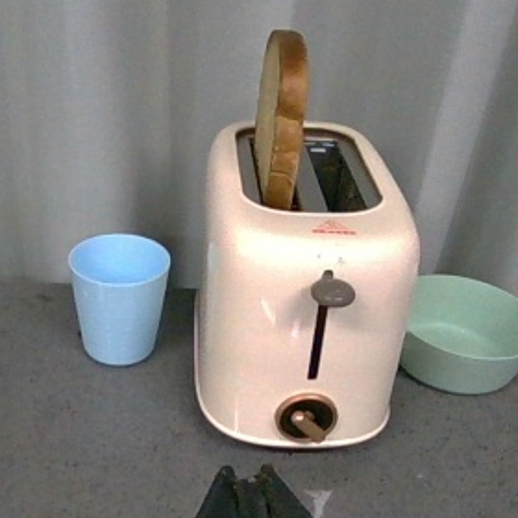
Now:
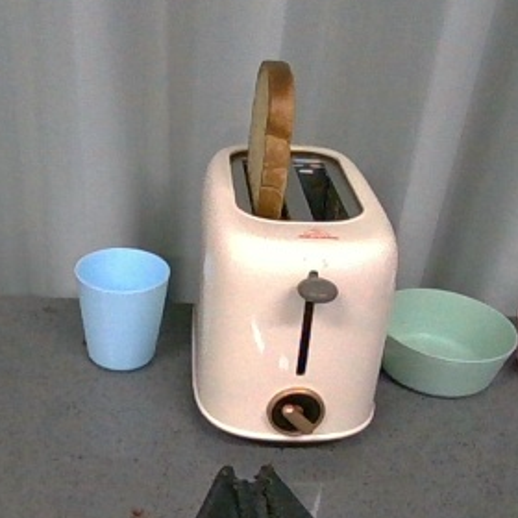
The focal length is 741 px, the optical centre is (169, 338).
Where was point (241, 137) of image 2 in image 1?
[248, 114]
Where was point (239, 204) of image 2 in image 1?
[246, 192]
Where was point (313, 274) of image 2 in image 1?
[328, 274]
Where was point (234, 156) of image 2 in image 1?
[240, 133]
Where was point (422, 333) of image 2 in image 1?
[440, 323]
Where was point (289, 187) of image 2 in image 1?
[301, 173]
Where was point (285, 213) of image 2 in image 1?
[297, 202]
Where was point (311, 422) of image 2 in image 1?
[323, 429]
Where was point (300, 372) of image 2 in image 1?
[312, 377]
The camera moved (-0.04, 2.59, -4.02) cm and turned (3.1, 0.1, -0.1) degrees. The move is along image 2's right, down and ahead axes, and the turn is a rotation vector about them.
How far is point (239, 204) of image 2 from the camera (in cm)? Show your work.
Match in image 1: (246, 192)
Lens distortion: small
With the camera's turn undone = (246, 192) rotated by (-3.1, -0.1, 0.1) degrees = (244, 233)
Shift in y = 233 − 204 = 29 px
Pixels from centre = 233 − 338 = -105 px
Depth = (focal length × move down − pixels from centre × move ahead) / shift = (741 × 2.59 − (-105) × (-4.02)) / 29 = (1919.19 − 422.1) / 29 = 1497.09 / 29 = 51.6 cm
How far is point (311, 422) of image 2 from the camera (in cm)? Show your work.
Match in image 1: (323, 429)
Lens distortion: small
With the camera's turn undone = (323, 429) rotated by (-3.1, -0.1, 0.1) degrees = (323, 470)
Shift in y = 470 − 422 = 48 px
Pixels from centre = 470 − 338 = 132 px
Depth = (focal length × move down − pixels from centre × move ahead) / shift = (741 × 2.59 − 132 × (-4.02)) / 48 = (1919.19 − (-530.64)) / 48 = 2449.83 / 48 = 51.0 cm
